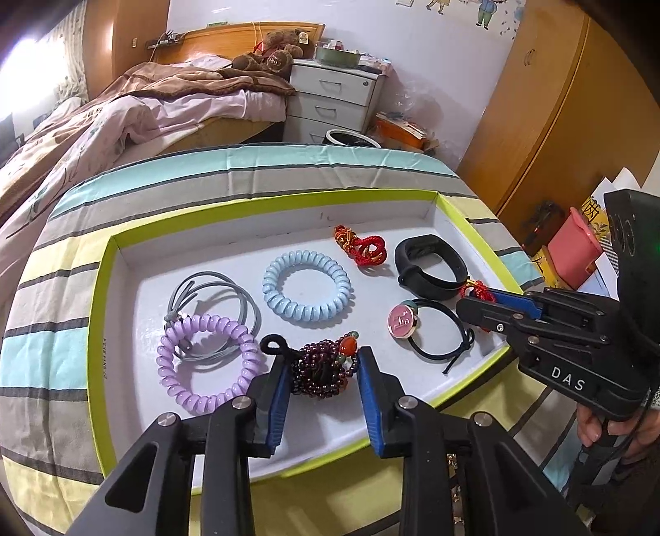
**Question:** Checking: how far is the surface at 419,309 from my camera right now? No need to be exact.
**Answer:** roughly 7 inches

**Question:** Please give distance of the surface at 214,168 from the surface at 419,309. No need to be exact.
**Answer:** roughly 9 inches

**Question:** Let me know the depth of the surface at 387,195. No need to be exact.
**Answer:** roughly 8 inches

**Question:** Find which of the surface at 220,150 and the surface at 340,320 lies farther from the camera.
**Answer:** the surface at 220,150

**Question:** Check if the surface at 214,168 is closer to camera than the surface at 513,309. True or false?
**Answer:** false

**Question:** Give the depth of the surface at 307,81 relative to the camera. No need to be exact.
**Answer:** roughly 34 inches

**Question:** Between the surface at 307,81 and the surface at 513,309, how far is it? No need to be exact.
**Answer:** roughly 48 inches

